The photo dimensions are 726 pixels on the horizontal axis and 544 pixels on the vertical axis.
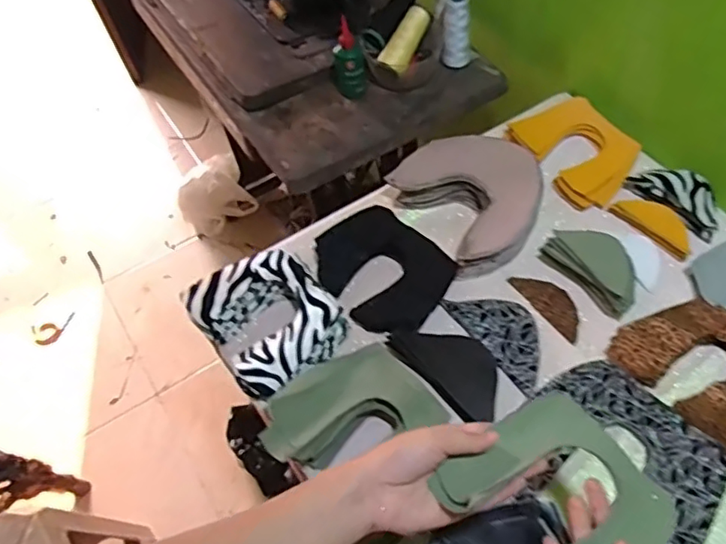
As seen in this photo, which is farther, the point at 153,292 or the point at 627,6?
the point at 153,292

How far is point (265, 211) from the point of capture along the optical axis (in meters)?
1.708

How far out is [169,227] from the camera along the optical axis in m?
1.716

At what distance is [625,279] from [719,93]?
246mm

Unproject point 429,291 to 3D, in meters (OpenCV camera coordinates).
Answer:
(0.078, 0.023, 0.684)

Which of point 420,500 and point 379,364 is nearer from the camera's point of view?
point 420,500

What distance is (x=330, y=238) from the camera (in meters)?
0.723

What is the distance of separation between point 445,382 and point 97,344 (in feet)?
3.926

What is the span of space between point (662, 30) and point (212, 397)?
1.234m

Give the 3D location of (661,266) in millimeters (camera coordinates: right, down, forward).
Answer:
(360, -7, 674)

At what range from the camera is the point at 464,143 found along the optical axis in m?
0.763

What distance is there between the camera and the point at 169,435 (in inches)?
56.81

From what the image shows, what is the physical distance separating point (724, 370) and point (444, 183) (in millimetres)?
386

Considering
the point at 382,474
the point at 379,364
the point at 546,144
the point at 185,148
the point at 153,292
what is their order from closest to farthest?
the point at 382,474
the point at 379,364
the point at 546,144
the point at 153,292
the point at 185,148

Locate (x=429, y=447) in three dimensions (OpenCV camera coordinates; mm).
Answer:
(48, 127, 420)

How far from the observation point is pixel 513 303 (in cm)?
66.8

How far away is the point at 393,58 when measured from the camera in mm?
876

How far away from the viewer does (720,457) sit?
0.509m

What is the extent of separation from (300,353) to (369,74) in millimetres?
468

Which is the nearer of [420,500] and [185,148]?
[420,500]

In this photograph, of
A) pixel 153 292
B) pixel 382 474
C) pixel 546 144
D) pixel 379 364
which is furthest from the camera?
pixel 153 292

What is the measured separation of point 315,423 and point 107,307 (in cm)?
121.5

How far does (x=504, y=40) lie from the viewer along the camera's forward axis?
0.948 meters
